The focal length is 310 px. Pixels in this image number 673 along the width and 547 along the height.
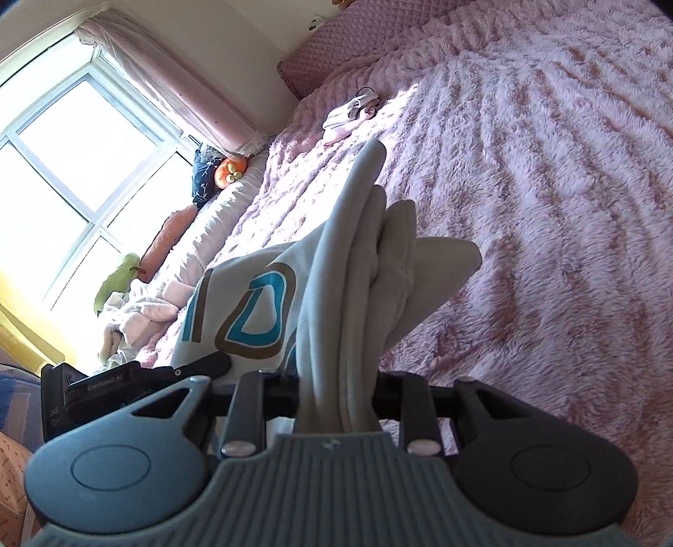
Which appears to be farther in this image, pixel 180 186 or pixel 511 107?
pixel 180 186

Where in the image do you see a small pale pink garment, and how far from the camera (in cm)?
[349,114], 113.7 cm

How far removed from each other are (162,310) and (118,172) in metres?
1.31

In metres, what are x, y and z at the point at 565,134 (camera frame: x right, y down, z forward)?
(0.334, -0.213, 0.324)

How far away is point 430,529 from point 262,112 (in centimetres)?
199.1

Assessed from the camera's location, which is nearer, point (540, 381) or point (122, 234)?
point (540, 381)

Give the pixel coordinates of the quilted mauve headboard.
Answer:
(337, 51)

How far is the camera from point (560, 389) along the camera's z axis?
0.18 meters

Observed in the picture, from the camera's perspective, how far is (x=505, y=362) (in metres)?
0.23

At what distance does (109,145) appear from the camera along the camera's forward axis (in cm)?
162.5

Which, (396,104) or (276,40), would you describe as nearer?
(396,104)

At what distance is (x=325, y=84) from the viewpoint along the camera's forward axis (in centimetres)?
155.5

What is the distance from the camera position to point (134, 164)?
68.71 inches

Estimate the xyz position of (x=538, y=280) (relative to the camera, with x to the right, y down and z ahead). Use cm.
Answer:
(19.8, -0.2, 25.7)

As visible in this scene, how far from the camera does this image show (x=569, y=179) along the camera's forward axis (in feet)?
0.93

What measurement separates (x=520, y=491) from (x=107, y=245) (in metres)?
2.12

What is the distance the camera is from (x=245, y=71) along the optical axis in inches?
63.65

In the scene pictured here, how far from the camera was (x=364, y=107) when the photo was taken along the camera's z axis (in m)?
1.14

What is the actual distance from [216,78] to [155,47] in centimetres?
43.9
